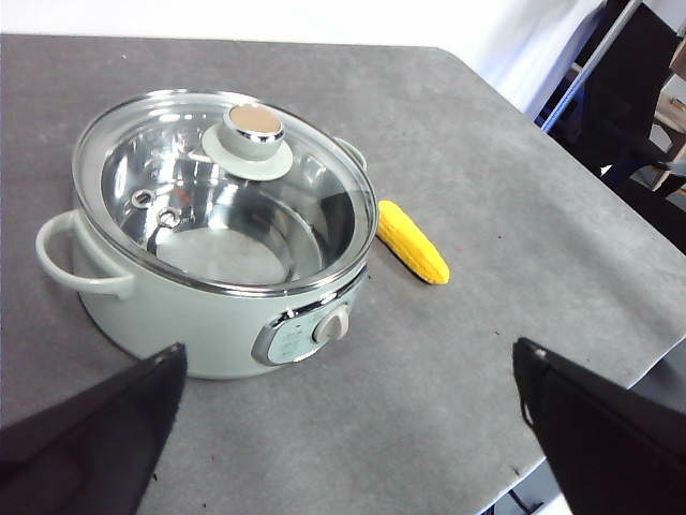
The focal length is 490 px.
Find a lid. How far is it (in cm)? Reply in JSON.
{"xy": [187, 220], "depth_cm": 49.5}
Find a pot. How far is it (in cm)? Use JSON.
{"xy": [220, 222], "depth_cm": 51.4}
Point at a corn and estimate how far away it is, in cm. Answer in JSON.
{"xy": [397, 231], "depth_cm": 58.9}
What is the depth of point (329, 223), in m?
0.48
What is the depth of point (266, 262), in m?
0.50
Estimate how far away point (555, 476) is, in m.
0.11
